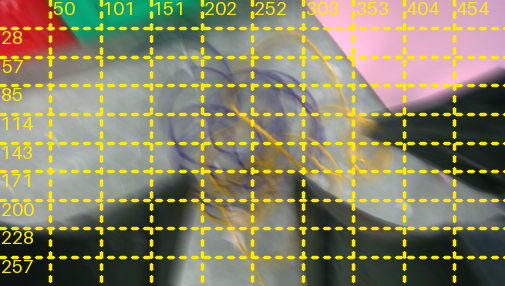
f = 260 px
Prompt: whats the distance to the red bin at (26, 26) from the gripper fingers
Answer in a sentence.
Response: The gap is 125 mm.

